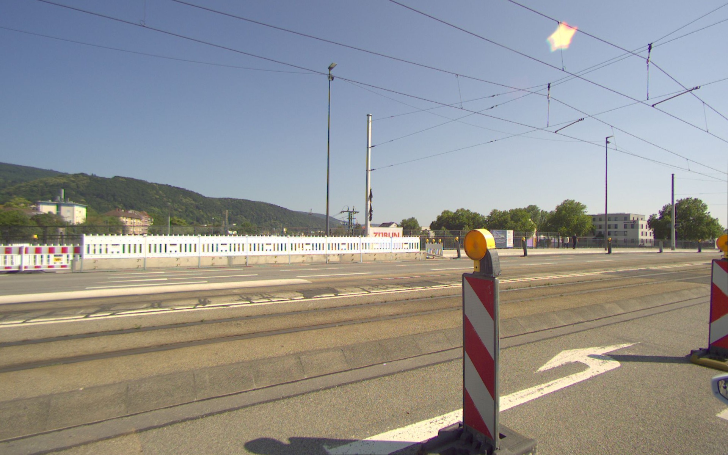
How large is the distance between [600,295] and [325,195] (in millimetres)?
18996

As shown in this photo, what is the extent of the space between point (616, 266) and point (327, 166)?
1702cm

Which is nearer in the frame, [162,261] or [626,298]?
[626,298]

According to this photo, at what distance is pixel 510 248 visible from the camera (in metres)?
35.0

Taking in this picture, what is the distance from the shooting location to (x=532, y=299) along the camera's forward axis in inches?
280

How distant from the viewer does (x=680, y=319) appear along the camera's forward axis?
6.54 meters

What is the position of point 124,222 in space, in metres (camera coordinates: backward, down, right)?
(-22.98, -0.48, -14.91)

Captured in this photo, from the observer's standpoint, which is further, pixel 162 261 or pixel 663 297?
pixel 162 261

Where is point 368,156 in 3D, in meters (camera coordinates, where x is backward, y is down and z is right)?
(-26.49, -5.00, 0.10)

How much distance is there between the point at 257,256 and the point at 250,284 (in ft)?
33.1

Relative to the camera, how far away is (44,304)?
634 centimetres

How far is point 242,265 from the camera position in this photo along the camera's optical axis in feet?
55.3

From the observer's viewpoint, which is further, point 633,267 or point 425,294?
point 633,267

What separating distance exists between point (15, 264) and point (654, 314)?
66.7 feet

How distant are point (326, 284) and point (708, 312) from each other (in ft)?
22.4

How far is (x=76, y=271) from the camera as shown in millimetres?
14108

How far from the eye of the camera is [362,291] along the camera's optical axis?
7754 mm

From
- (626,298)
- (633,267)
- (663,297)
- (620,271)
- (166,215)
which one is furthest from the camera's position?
(166,215)

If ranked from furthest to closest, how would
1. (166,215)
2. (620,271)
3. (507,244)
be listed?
(507,244) → (166,215) → (620,271)

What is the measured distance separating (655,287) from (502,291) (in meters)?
3.98

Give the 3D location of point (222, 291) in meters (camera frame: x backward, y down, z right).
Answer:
(-7.84, 1.23, -3.03)

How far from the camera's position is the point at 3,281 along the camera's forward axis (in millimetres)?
10953

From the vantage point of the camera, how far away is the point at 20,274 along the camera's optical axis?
12.8m
